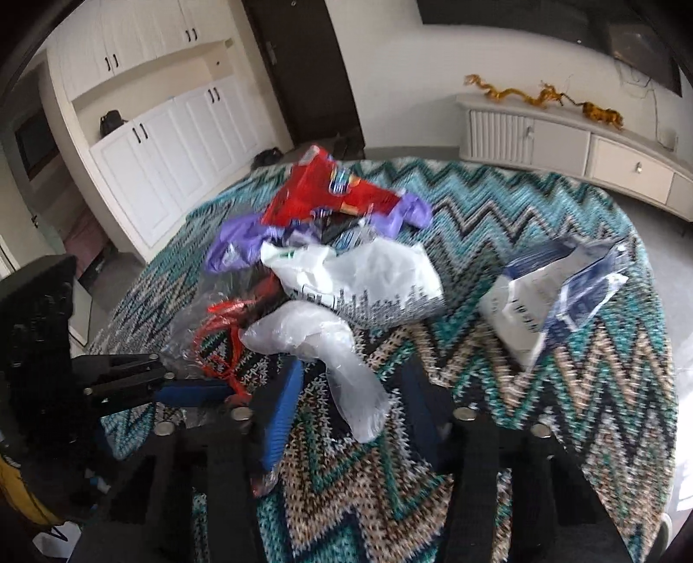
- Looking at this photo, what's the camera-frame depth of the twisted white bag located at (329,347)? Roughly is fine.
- 13 cm
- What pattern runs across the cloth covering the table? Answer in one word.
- Zigzag
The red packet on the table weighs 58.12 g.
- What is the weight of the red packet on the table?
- 58.12 g
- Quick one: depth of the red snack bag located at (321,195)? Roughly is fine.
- 18 cm
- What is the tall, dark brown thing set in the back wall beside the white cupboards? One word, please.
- Door
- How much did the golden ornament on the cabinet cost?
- The photo can't tell me what the golden ornament cost.
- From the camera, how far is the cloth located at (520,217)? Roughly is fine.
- 20 cm
